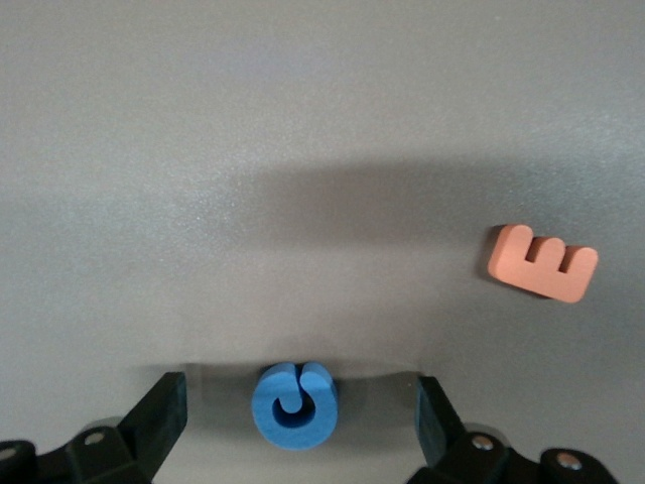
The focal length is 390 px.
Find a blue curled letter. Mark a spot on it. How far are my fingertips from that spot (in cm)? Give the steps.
Where the fingertips would meet: pixel (301, 394), depth ≈ 16.4 cm
Blue curled letter: pixel (294, 408), depth ≈ 14.6 cm
Forward = object depth − fingertip depth = 14.6 − 16.4 = -1.8 cm
Right of the fingertips ≈ -0.1 cm
Down from the fingertips ≈ -0.1 cm
Distance = √(forward² + right² + down²) = √((-1.8)² + (-0.1)² + (-0.1)²) = 1.8 cm
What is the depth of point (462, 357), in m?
0.15
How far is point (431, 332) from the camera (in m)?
0.15
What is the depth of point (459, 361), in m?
0.15
